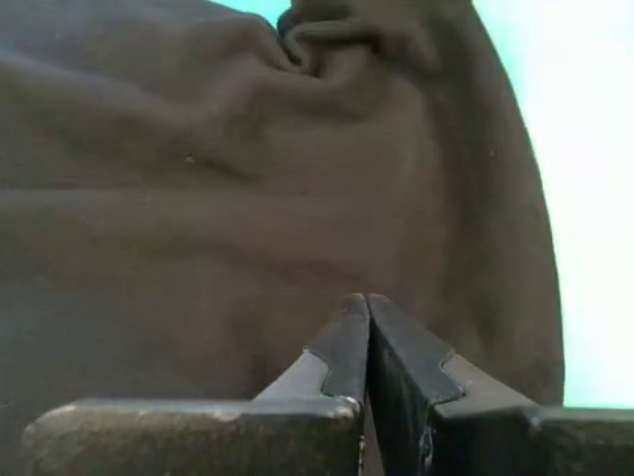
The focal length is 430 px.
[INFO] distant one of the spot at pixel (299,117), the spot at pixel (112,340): spot at pixel (299,117)
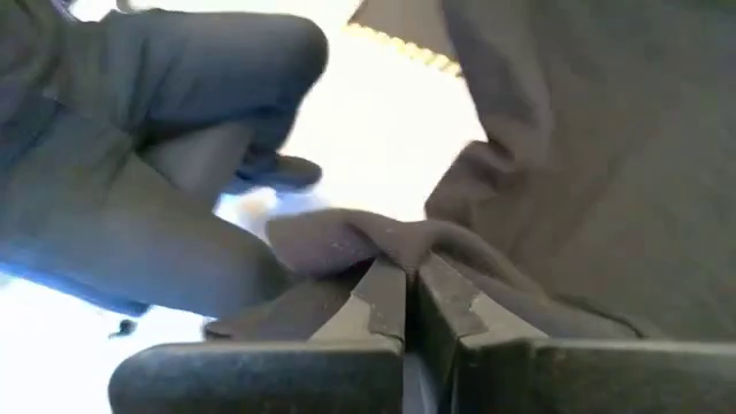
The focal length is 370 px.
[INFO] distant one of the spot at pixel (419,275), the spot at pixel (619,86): spot at pixel (619,86)
